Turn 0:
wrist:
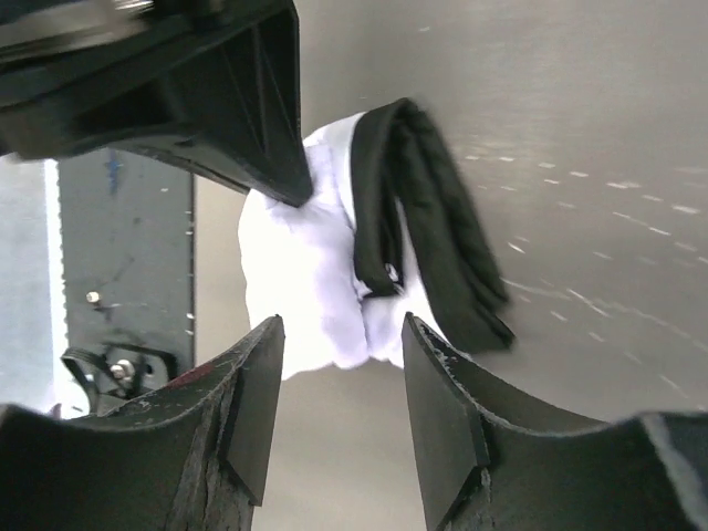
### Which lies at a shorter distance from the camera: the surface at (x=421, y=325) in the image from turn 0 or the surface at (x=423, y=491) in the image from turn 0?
surface at (x=423, y=491) in the image from turn 0

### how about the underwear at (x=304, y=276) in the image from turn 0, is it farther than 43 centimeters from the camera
No

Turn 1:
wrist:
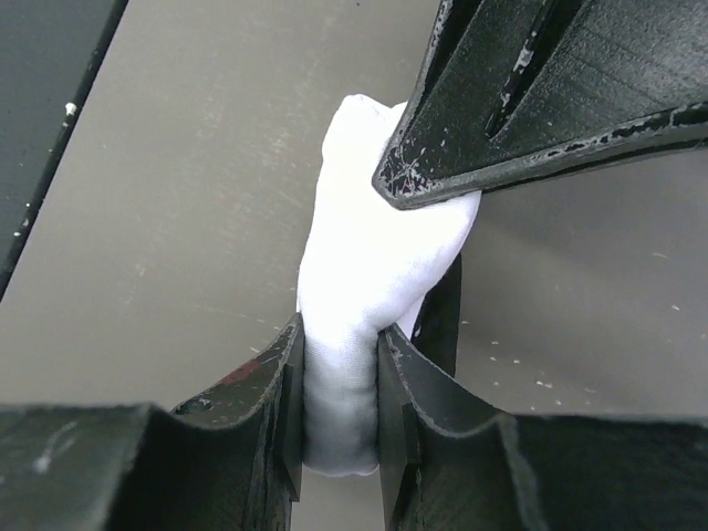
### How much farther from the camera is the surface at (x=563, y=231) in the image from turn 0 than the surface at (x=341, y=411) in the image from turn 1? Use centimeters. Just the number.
5.7

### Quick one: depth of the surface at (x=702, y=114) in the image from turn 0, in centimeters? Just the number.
15.3

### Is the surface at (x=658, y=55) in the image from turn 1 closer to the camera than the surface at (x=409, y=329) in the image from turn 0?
Yes

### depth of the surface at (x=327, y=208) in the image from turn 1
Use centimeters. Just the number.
12.4

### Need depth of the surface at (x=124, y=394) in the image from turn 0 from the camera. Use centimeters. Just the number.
28.6

